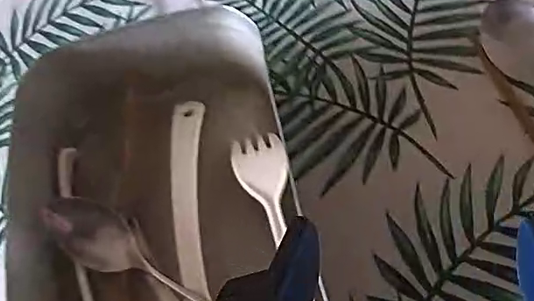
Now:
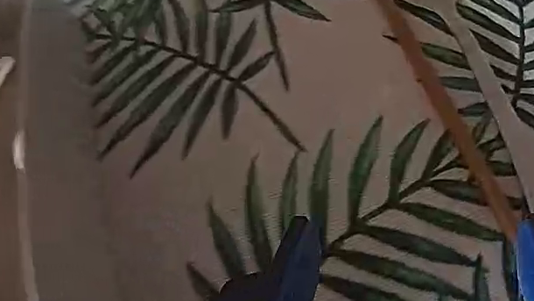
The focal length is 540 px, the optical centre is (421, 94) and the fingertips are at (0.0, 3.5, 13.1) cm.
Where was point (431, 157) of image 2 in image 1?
out of view
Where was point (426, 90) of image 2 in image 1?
[531, 138]
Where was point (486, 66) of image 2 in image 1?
out of view
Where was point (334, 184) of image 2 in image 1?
[475, 200]
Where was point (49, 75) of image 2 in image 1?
[267, 120]
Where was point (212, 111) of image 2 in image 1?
[381, 150]
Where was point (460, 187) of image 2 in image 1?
out of view
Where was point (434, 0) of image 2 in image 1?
[533, 78]
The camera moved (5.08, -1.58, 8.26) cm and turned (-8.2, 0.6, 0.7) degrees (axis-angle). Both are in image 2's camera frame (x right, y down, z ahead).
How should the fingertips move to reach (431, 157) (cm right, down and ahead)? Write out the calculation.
Match in image 1: out of view, so can't triangulate
Estimated depth ≈ 17.7 cm
Right of the camera = (x - centre x) × depth / focal length = (431 - 421) × 17.7 / 540 = 0.3 cm
Down from the camera = (y - centre y) × depth / focal length = (157 - 94) × 17.7 / 540 = 2.1 cm
From the fingertips = (right, down, depth) - fingertips = (0.3, 2.1, 17.7) - (0.0, 3.5, 13.1) = (0.3, -1.4, 4.6) cm
Between the fingers? no
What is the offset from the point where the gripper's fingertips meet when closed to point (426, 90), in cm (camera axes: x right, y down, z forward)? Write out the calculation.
Match in image 1: (531, 138)
Lens distortion: small
Corrected for the turn = (531, 138) rotated by (8.2, -0.6, -0.7) degrees = (525, 59)
Parallax in x = 525 - 426 = 99 px
Pixels from centre = 525 - 421 = 104 px
Depth = (focal length × move right - pixels from centre × move ahead) / parallax = (540 × 5.08 - 104 × 8.26) / 99 = (2743.2 - 859.04) / 99 = 1884.16 / 99 = 19.0 cm
Right of the camera = (x - centre x) × depth / focal length = (426 - 421) × 19.0 / 540 = 0.2 cm
Down from the camera = (y - centre y) × depth / focal length = (90 - 94) × 19.0 / 540 = -0.1 cm
From the fingertips = (right, down, depth) - fingertips = (0.2, -0.1, 19.0) - (0.0, 3.5, 13.1) = (0.2, -3.6, 5.9) cm
Between the fingers? no
